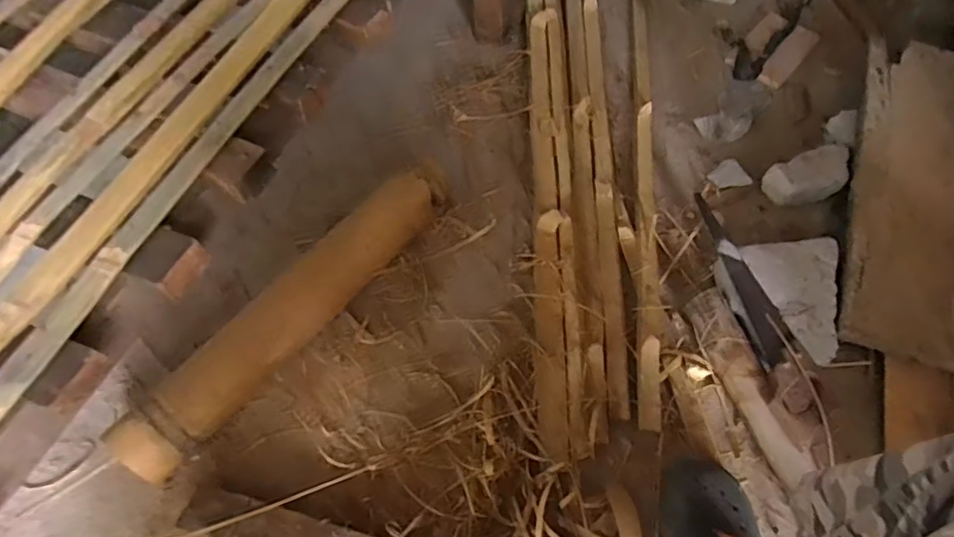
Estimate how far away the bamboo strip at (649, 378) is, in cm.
86.4
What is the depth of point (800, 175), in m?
1.006
